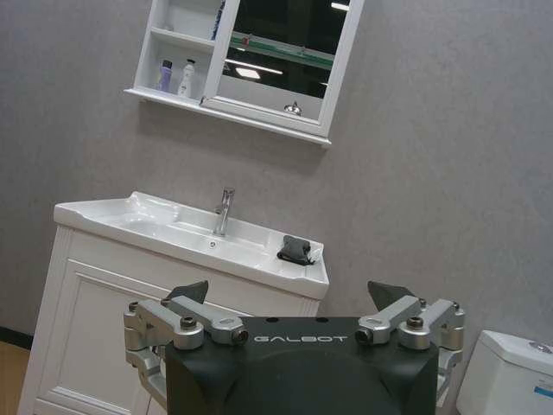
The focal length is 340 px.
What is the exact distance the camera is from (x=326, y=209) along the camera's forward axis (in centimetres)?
121.0

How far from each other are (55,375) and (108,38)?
1169 mm

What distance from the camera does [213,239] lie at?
1.201 metres

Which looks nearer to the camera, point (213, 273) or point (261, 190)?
point (213, 273)

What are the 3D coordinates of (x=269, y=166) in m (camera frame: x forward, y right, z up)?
(1.233, -0.012, 0.158)

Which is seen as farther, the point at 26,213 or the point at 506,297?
the point at 26,213

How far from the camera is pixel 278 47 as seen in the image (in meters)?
1.148

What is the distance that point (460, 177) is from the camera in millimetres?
1127

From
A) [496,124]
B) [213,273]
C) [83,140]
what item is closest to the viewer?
[213,273]

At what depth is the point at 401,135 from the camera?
1.146 m

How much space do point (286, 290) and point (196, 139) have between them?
0.722 meters

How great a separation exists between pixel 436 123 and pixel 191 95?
857 millimetres

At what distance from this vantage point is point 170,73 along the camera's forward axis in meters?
1.208

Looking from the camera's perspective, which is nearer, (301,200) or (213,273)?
(213,273)

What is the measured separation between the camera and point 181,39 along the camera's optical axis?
1.176 meters

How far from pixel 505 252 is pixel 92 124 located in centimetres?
157.0

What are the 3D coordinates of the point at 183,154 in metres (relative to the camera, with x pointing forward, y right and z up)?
(1.277, -0.336, 0.210)

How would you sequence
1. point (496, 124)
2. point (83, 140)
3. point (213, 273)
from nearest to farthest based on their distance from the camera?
point (213, 273)
point (496, 124)
point (83, 140)

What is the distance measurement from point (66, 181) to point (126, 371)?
2.725 ft

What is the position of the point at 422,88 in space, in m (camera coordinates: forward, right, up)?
(1.123, 0.500, 0.406)

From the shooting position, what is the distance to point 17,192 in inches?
53.64

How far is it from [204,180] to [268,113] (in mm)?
349

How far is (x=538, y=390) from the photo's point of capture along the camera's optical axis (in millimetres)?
993
